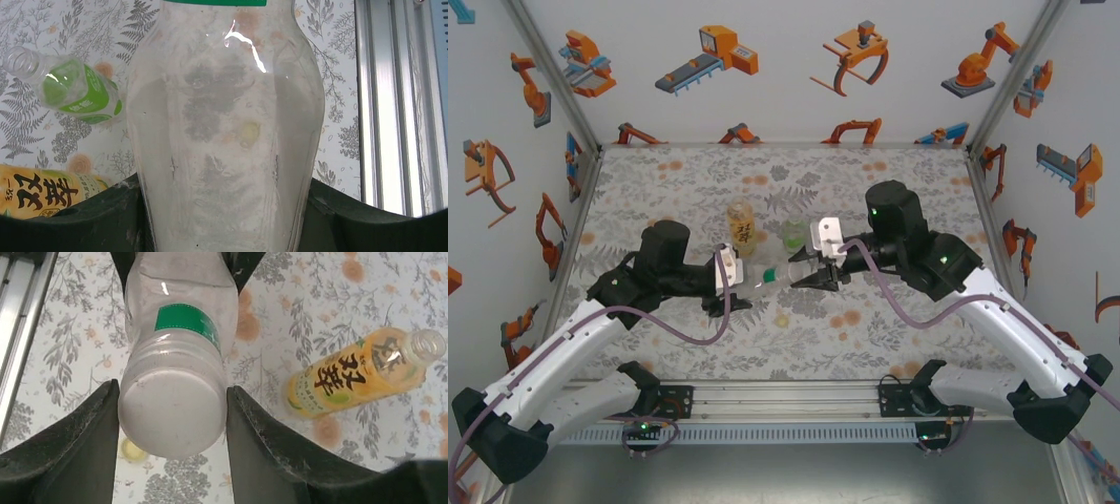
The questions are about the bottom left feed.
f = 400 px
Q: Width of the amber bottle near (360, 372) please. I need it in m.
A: 0.058 metres
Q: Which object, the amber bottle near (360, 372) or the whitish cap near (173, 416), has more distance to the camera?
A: the amber bottle
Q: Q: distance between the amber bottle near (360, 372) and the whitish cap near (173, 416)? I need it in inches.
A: 11.4 inches
